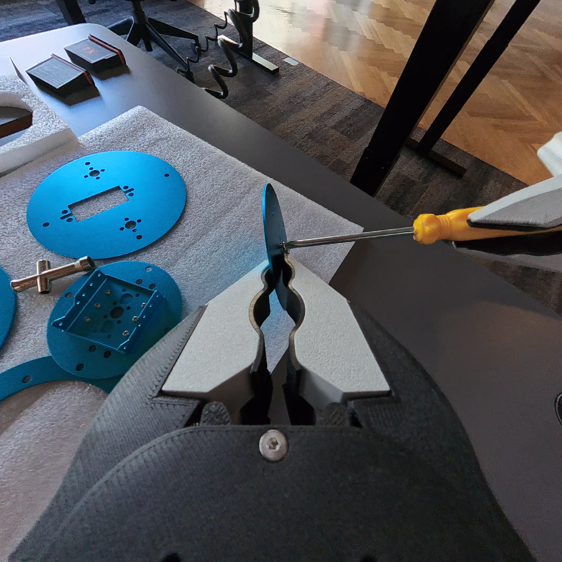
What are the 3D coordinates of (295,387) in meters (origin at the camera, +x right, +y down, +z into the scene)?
(0.005, 0.034, 0.075)

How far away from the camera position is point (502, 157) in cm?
153.1

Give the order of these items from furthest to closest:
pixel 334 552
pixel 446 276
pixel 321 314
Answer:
pixel 446 276
pixel 321 314
pixel 334 552

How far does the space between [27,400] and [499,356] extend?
1.026 ft

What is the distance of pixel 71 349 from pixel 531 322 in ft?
1.11

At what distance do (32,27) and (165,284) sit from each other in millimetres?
2747

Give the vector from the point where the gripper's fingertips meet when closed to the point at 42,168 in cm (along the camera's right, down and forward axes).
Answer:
(-20.9, -8.5, 5.5)

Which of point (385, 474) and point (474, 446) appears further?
point (474, 446)

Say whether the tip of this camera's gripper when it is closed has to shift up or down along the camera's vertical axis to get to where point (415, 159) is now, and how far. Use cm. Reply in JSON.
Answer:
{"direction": "up", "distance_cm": 71.5}

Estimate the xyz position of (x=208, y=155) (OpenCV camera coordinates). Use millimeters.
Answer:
(-73, -126, 237)

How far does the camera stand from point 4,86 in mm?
234

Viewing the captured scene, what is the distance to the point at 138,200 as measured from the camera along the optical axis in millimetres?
202

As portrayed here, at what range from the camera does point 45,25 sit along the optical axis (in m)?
1.62

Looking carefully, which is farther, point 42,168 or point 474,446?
point 42,168

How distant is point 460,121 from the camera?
1.66 meters

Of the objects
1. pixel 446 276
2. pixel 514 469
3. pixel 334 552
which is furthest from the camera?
pixel 446 276

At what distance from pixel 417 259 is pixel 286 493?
0.21 metres

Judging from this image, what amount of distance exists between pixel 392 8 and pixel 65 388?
404.3cm

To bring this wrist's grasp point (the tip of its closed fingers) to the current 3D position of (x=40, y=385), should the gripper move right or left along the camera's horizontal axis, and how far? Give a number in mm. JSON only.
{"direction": "left", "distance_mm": 140}

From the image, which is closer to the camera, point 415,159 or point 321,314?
point 321,314

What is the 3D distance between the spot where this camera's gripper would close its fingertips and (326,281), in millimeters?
53

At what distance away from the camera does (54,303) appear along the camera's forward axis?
15.9cm

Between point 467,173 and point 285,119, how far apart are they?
1.15 meters

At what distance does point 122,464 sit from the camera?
0.05 m

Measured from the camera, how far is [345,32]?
2125 millimetres

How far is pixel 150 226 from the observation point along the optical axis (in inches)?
7.55

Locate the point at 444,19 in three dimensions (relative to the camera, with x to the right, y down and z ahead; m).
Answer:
(0.262, -0.419, 0.377)
